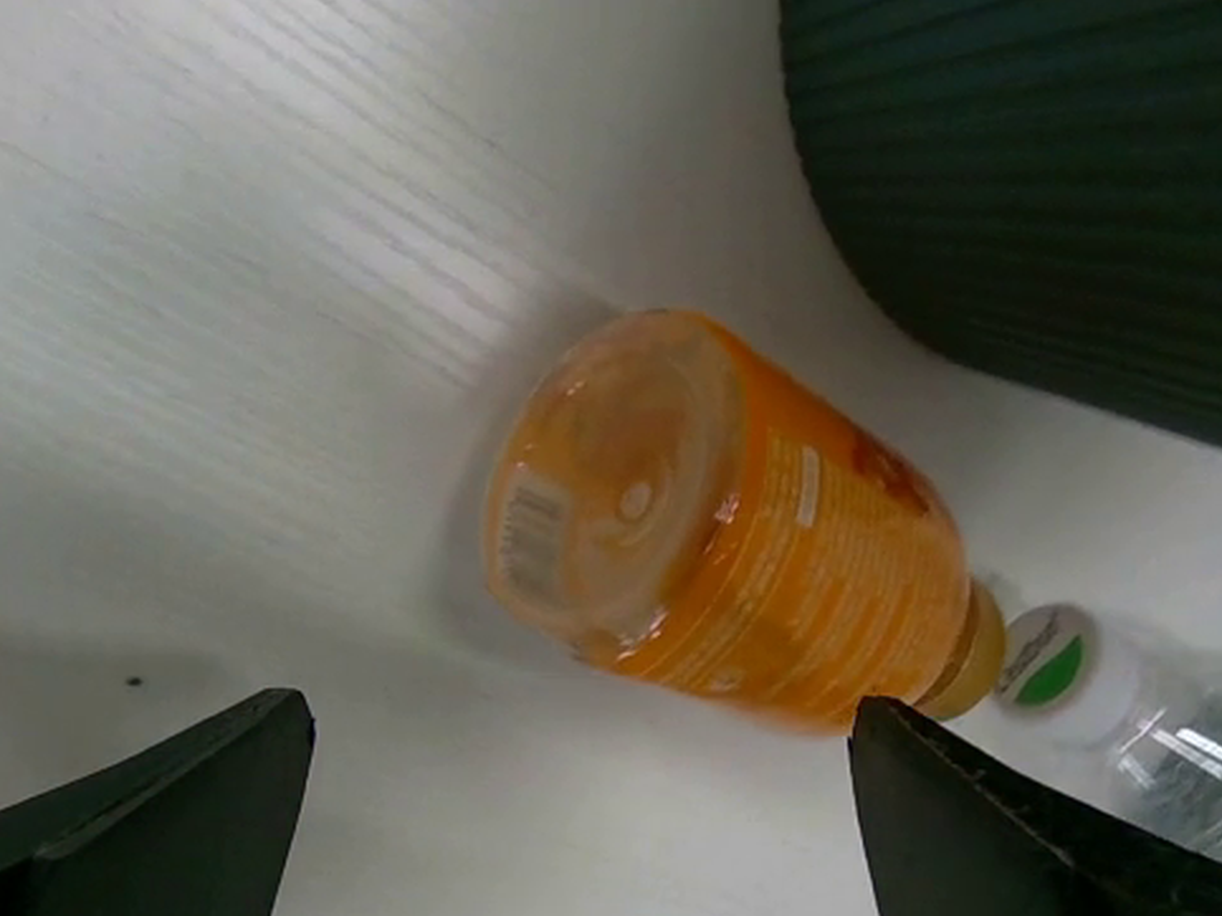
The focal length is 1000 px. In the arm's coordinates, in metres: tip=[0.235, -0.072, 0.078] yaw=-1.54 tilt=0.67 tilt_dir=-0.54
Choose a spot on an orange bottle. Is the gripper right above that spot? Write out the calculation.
Orange bottle: at (732, 530)
Going straight down, the gripper lands at: (460, 583)
Offset right in the image ≈ 0.023 m
Offset up in the image ≈ 0.028 m
Image right, in the arm's axes = (cos(yaw), sin(yaw)) = (cos(-1.54), sin(-1.54)) = (0.031, -1.000)
Image up, in the arm's axes = (-sin(yaw), cos(yaw)) = (1.000, 0.031)
Move = offset right × image right + offset up × image up = 0.023 × (0.031, -1.000) + 0.028 × (1.000, 0.031) = (0.029, -0.022) m
Goal = tip + move = (0.235, -0.072) + (0.029, -0.022) = (0.264, -0.094) m
Length of the move = √(0.029² + (-0.022)²) = 0.036 m
Lined up (within 0.02 m)? 0.036 ≥ 0.02, so no
